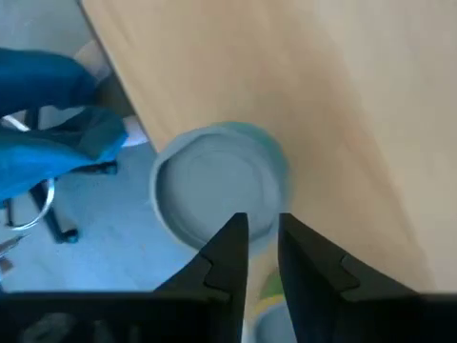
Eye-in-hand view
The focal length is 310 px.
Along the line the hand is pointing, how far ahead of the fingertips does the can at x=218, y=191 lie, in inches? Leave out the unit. 1.1
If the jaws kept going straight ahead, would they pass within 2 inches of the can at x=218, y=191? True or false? True
